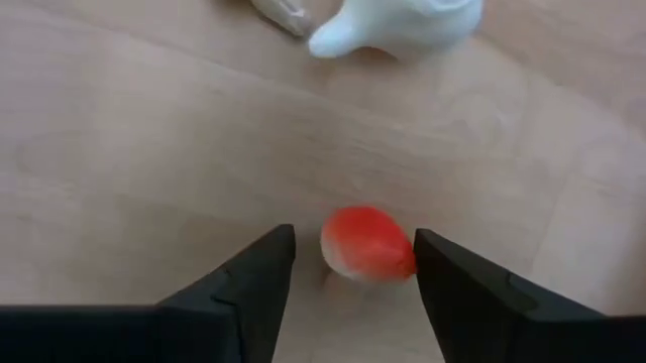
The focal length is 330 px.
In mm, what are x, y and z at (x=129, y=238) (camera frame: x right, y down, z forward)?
(-59, 17, 98)

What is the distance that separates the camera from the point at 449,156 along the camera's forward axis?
0.343 ft

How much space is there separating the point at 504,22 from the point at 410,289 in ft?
0.295

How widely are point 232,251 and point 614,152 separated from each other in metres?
0.132

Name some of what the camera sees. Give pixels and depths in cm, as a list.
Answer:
- whitish garlic-like bulb (398, 24): 7.7 cm

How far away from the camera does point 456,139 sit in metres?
0.104

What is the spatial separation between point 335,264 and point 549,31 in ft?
0.318

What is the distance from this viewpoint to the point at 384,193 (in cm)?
10.4

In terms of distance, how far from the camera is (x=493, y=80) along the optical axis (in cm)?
10.1

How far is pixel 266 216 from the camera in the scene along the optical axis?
3.99 inches

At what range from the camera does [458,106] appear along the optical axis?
10.2 cm

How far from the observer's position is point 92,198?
0.310 ft

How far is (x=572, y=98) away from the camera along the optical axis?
0.346 ft

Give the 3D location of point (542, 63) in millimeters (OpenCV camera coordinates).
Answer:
(68, -38, 102)

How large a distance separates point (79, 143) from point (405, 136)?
95 mm
